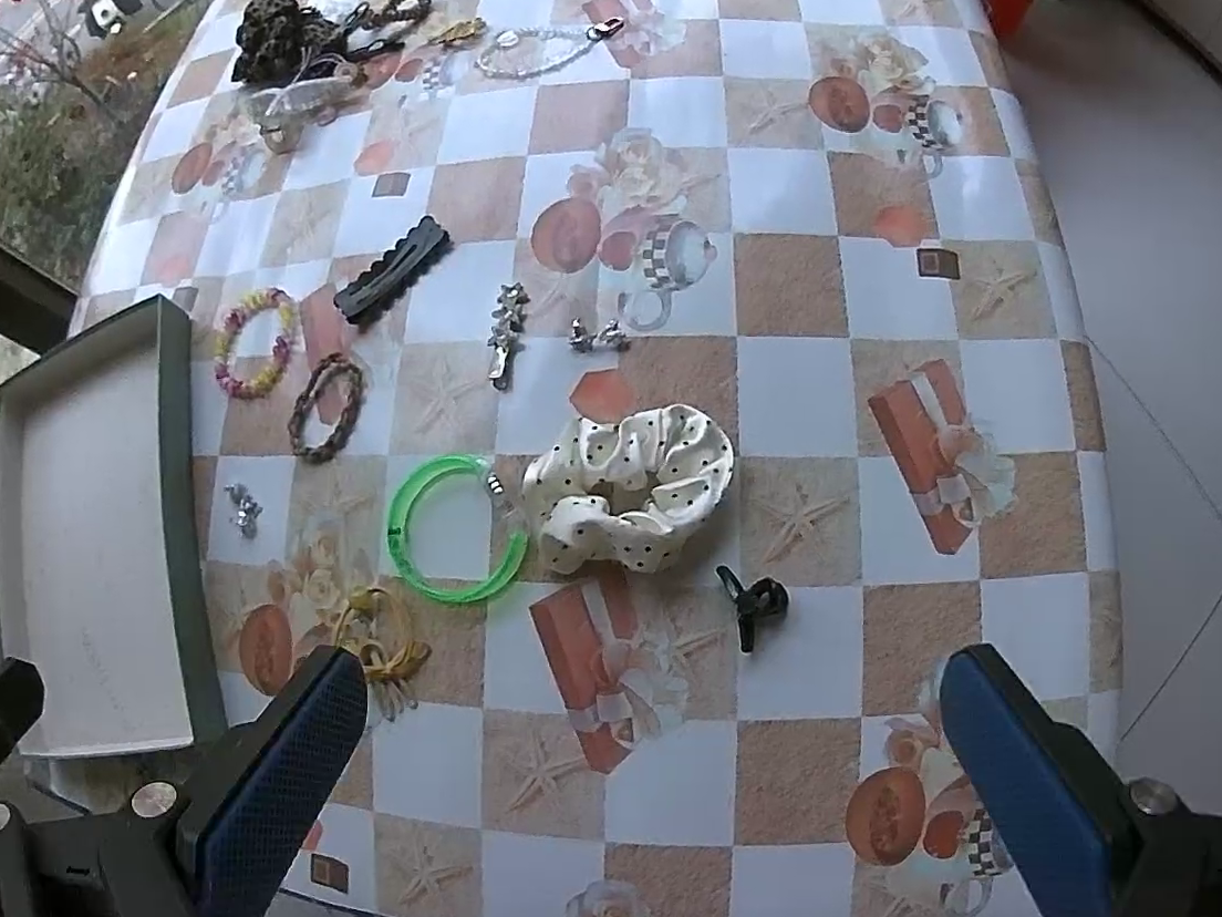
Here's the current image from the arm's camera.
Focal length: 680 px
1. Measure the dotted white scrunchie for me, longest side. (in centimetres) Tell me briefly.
10.1 centimetres, roughly.
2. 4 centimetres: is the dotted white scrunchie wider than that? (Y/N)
Y
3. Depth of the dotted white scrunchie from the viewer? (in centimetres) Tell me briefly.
The camera is 32.8 centimetres from the dotted white scrunchie.
